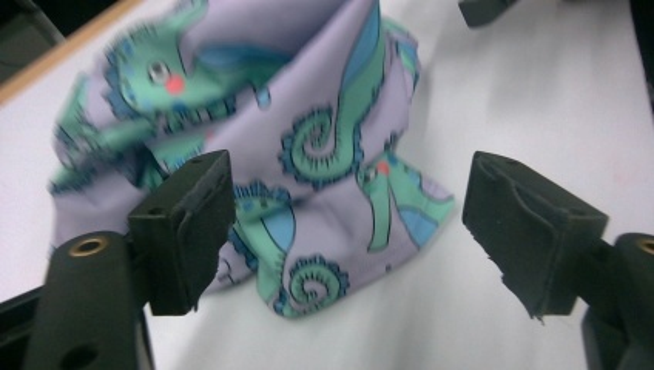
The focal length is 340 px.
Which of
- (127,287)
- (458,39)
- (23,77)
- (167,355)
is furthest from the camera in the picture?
(23,77)

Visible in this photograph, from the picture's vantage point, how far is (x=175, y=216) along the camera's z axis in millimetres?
71

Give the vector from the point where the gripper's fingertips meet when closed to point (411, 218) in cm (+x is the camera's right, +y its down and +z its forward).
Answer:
(3.0, 1.4, 4.8)

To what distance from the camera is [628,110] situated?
0.579 ft

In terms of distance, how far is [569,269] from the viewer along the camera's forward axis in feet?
0.235

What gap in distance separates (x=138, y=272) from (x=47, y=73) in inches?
13.71

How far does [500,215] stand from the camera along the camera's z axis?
9.0 centimetres

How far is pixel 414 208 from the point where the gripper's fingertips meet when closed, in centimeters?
6.1

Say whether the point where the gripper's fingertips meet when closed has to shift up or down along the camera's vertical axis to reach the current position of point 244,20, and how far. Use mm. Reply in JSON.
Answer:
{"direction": "up", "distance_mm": 72}

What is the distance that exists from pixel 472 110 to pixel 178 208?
176mm

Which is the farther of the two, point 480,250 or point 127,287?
point 480,250

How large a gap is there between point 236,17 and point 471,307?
15.3cm

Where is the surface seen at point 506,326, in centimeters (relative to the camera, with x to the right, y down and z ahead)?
(6.9, 5.4, 12.7)

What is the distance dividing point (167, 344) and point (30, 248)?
0.113 metres

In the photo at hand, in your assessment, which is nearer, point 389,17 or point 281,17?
point 281,17

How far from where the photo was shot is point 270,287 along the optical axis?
15.0 centimetres

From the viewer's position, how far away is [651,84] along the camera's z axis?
0.615 feet

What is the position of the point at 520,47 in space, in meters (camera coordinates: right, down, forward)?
(0.129, -0.092, 0.220)

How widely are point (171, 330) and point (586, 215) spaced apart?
15.7 centimetres

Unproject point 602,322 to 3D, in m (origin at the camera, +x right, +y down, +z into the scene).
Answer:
(0.052, 0.026, 0.063)

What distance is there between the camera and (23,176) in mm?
225

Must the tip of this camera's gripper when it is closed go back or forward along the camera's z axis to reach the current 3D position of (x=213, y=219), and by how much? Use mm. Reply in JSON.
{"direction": "back", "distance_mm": 24}

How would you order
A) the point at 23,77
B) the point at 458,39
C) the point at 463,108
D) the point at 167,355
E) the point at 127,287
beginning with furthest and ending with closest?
the point at 23,77, the point at 458,39, the point at 463,108, the point at 167,355, the point at 127,287

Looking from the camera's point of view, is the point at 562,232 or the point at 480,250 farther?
the point at 480,250

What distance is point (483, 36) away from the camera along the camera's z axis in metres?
0.233

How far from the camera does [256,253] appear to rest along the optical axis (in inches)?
6.15

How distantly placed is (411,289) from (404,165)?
2.53 inches
